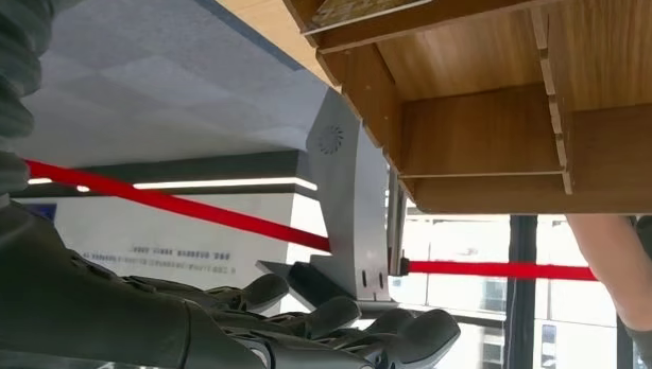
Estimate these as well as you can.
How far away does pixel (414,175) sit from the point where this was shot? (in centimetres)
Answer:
Roughly 29.3 centimetres.
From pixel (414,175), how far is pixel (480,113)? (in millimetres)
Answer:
Somewhere around 56 millimetres.
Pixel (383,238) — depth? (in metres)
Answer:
It's roughly 1.456 metres from the lens.
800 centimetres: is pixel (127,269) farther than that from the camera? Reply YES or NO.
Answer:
NO
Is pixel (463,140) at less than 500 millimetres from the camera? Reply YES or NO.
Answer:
YES
